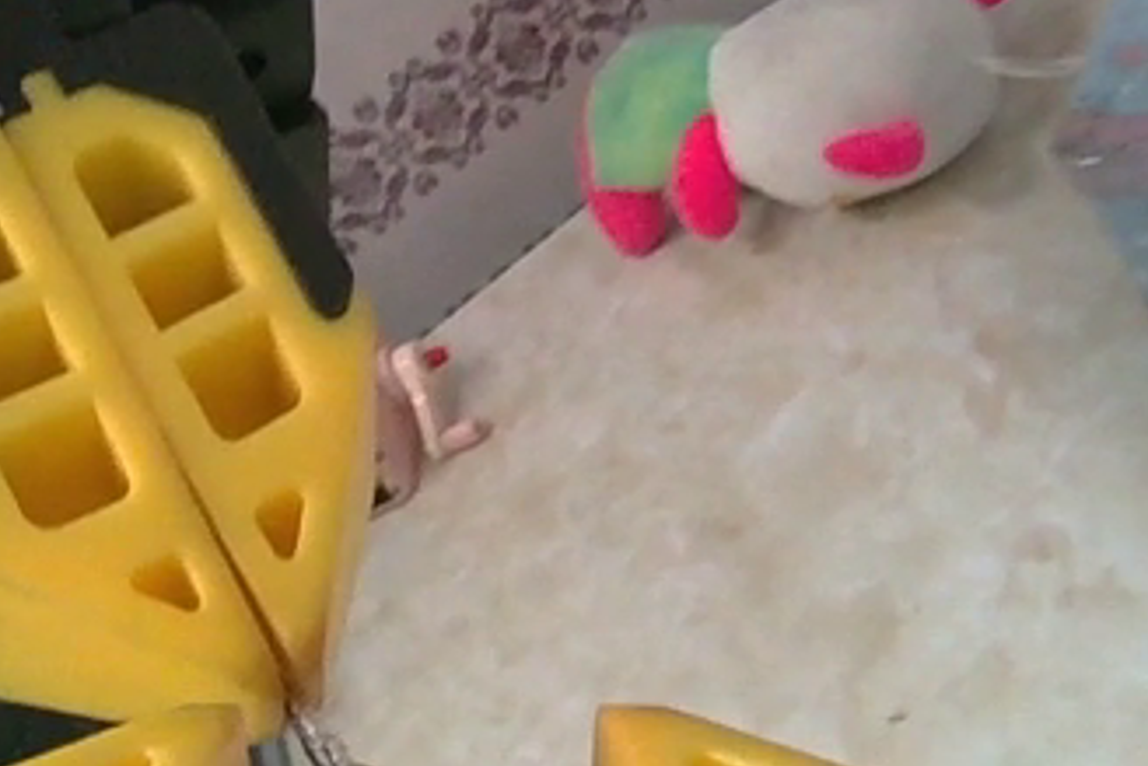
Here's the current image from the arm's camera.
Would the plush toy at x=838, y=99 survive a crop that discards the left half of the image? yes
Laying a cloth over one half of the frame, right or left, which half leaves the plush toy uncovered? left
